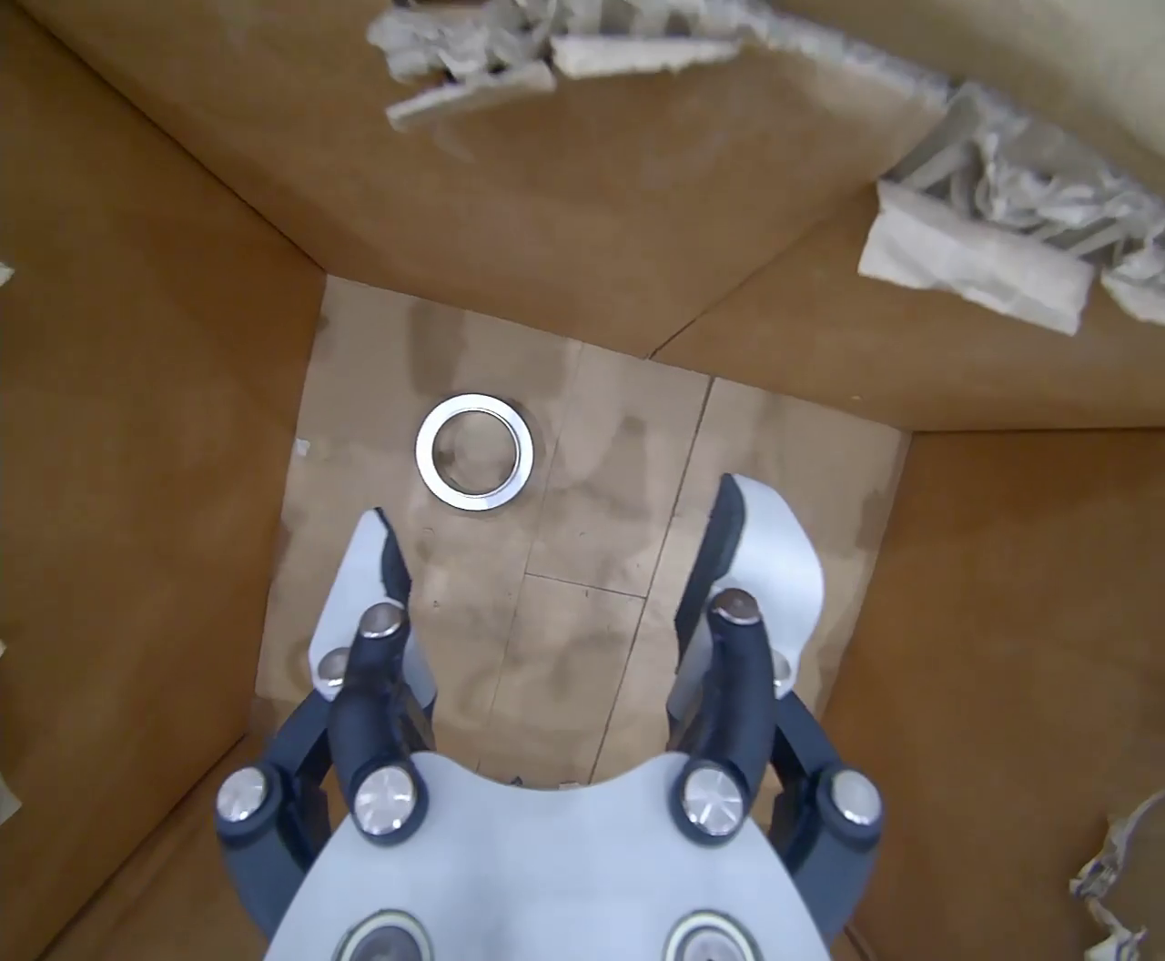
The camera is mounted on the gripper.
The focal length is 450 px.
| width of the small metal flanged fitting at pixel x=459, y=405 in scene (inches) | 2.0 |
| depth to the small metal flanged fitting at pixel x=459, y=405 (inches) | 7.6 |
